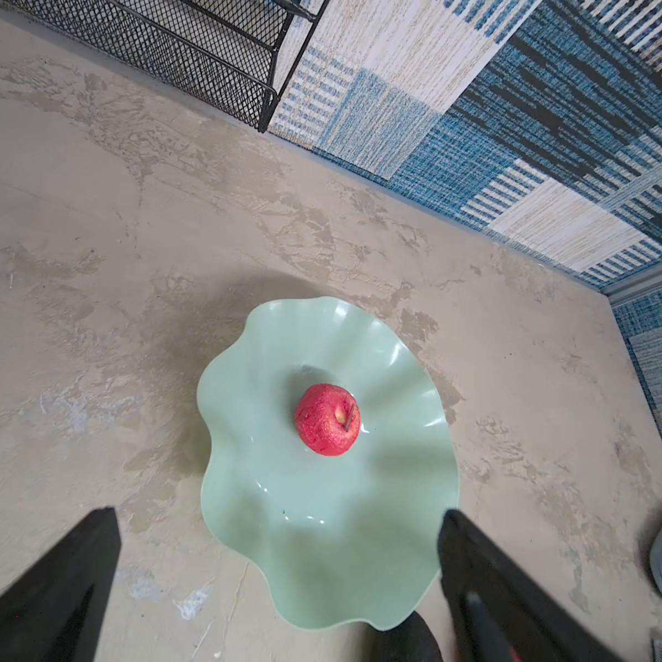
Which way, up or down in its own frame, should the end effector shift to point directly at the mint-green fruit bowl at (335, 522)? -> Move the gripper down.
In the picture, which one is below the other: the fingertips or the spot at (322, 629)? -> The spot at (322, 629) appears below the fingertips in the picture.
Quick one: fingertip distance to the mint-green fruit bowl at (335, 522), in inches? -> 9.8 inches away.
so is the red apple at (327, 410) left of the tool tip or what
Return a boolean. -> False
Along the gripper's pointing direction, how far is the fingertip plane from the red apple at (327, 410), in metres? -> About 0.176 metres, forward only.
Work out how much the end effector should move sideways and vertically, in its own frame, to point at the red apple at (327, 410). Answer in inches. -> Shift 1.7 inches right and 4.2 inches down.
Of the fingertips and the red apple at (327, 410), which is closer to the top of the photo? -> The red apple at (327, 410) is nearer the top of the photo than the fingertips.
